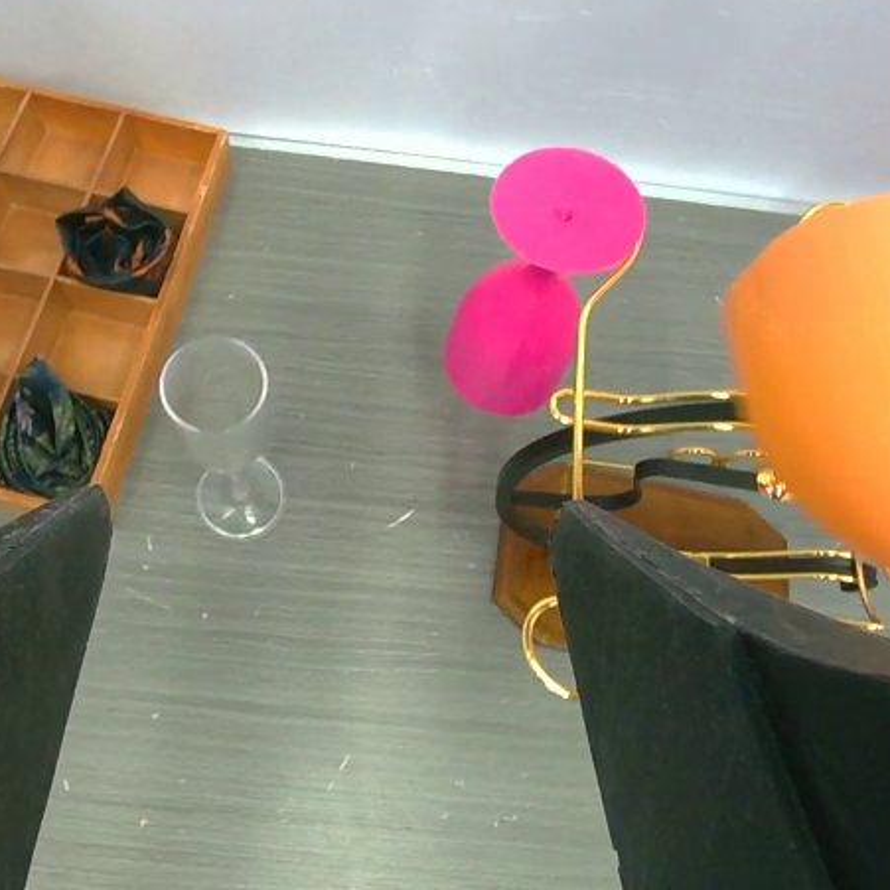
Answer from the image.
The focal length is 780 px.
* **estimated width of the dark cloth @ (117, 243) (cm):** 8.6
* **the dark cloth @ (117, 243) camera distance (cm):** 59.4
